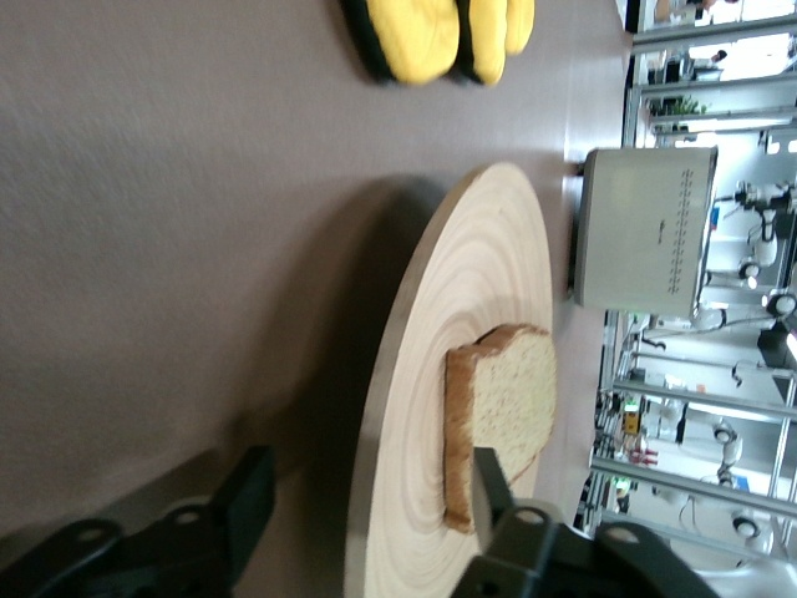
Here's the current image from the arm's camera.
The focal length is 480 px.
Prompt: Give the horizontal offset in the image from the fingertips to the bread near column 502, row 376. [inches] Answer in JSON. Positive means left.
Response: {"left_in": -2.9}

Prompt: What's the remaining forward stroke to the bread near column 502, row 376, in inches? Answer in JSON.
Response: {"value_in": 5.8}

